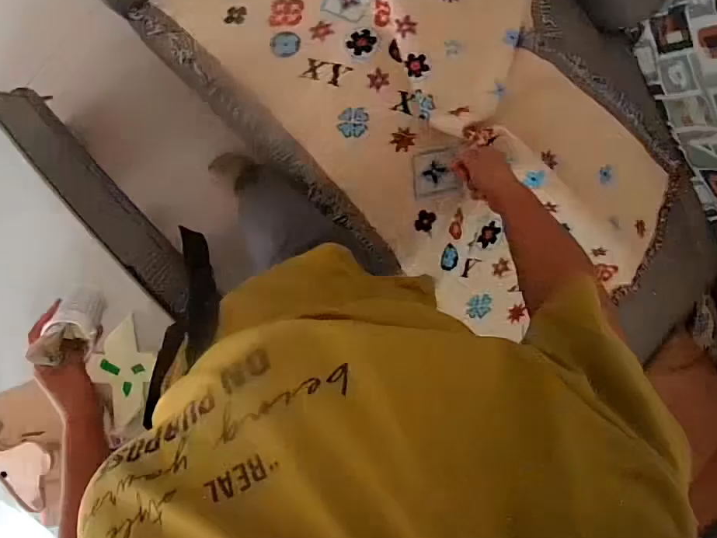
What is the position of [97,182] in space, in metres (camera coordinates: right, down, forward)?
(-0.581, -0.187, 0.947)

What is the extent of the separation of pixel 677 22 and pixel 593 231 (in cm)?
49.9

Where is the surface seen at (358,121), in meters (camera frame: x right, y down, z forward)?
(0.004, -0.261, 0.829)

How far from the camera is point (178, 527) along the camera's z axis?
0.213 m

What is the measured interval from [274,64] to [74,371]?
0.618 m

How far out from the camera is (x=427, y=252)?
0.890 m

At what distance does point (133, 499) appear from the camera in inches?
9.24

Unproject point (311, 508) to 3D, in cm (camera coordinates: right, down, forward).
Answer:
(-1.6, 10.9, 19.7)

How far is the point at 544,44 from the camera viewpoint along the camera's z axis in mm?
821

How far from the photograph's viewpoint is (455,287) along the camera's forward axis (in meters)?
0.934

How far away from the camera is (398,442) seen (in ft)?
0.682

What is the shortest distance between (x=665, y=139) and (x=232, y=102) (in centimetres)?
98.4

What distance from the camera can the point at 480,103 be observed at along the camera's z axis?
761 millimetres

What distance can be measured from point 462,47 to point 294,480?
0.781 meters

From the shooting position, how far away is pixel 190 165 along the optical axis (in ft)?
3.844

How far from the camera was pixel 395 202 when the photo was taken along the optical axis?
86.7cm
